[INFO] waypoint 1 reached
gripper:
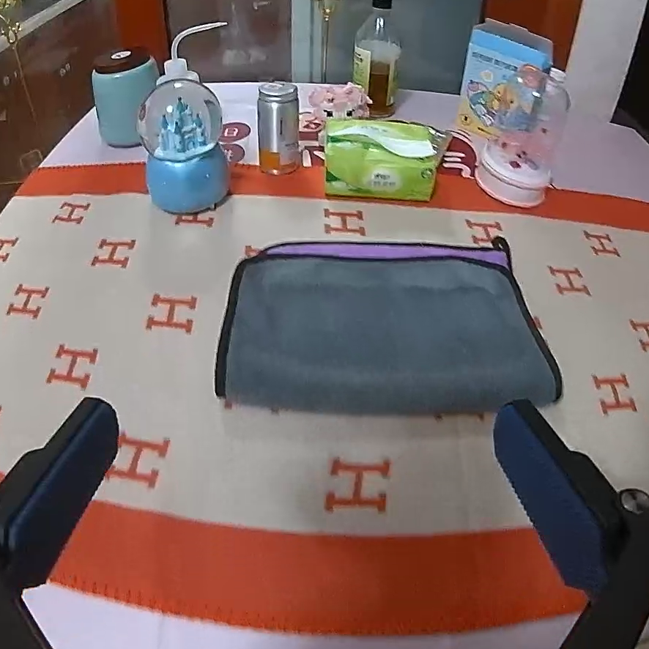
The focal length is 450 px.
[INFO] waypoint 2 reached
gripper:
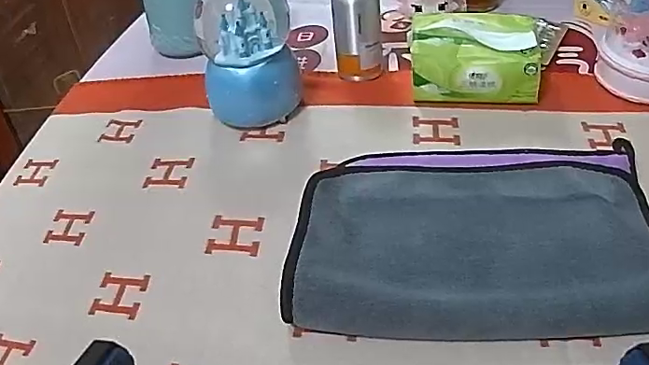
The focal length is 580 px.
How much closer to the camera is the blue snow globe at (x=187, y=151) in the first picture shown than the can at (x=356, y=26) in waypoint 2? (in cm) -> 11.7 cm
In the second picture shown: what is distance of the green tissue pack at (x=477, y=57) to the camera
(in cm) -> 56.1 cm
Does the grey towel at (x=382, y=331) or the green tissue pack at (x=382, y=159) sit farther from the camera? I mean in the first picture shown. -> The green tissue pack
